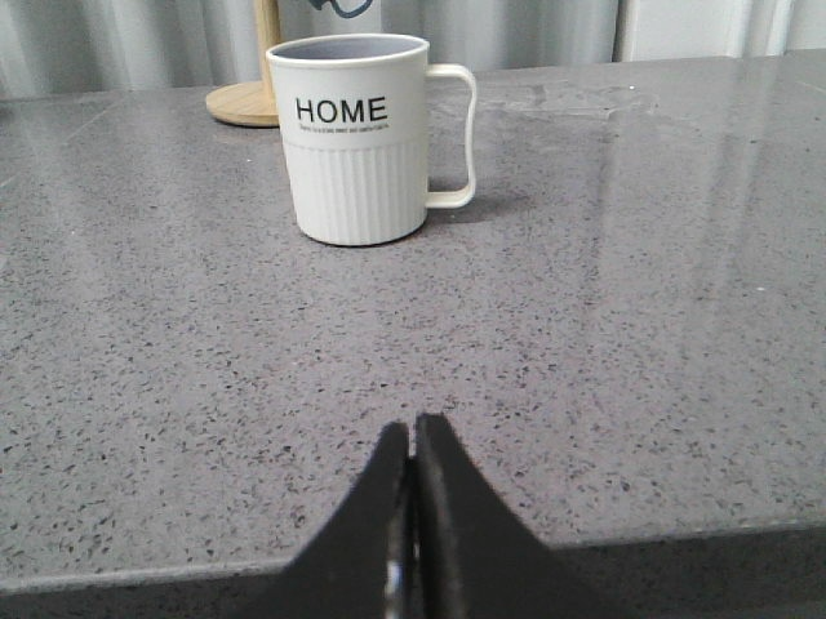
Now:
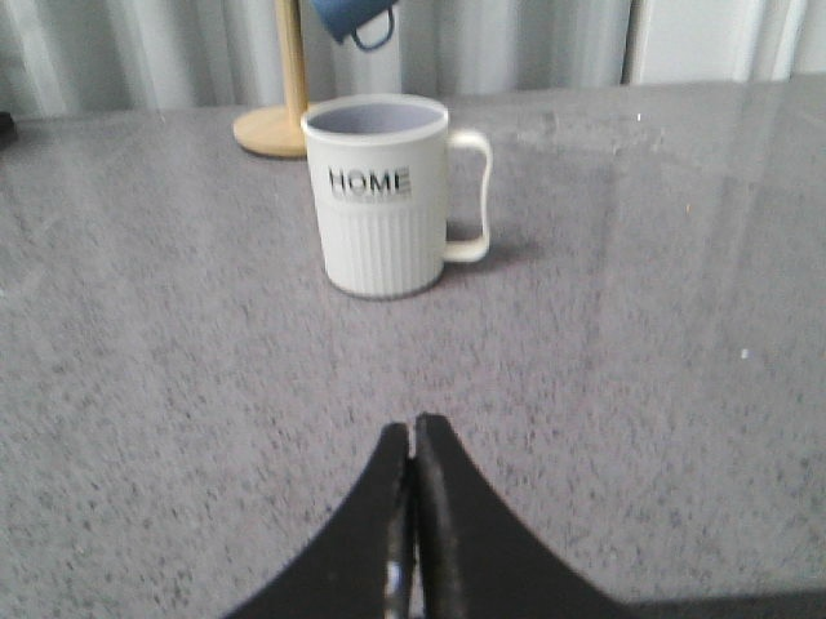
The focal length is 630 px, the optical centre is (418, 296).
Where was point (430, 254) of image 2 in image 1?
[410, 198]
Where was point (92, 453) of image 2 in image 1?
[14, 397]
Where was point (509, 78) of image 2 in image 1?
[496, 58]
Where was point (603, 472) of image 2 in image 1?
[608, 404]
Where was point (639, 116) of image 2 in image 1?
[632, 87]
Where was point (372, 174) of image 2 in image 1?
[344, 103]
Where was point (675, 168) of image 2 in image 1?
[672, 129]
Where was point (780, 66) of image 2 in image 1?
[773, 44]
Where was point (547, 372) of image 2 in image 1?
[541, 309]
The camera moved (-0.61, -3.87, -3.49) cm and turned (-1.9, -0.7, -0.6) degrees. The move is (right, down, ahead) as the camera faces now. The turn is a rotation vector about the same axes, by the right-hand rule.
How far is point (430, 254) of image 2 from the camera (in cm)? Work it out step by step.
In image 1: (410, 198)
Lens distortion: small
Without the rotation = (410, 198) rotated by (1.9, 0.7, 0.6) degrees = (419, 176)
Shift in y = 176 − 254 = -78 px
Pixels from centre = 176 − 296 = -120 px
Depth = (focal length × move down − pixels from centre × move ahead) ÷ shift = (630 × (-3.87) − (-120) × (-3.49)) ÷ (-78) = (-2438.1 − 418.8) ÷ (-78) = -2856.9 ÷ (-78) = 36.6 cm
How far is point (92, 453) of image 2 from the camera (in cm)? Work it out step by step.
In image 1: (14, 397)
Lens distortion: small
Without the rotation = (14, 397) rotated by (1.9, 0.7, 0.6) degrees = (26, 371)
Shift in y = 371 − 453 = -82 px
Pixels from centre = 371 − 296 = 75 px
Depth = (focal length × move down − pixels from centre × move ahead) ÷ shift = (630 × (-3.87) − 75 × (-3.49)) ÷ (-82) = (-2438.1 − (-261.75)) ÷ (-82) = -2176.35 ÷ (-82) = 26.5 cm
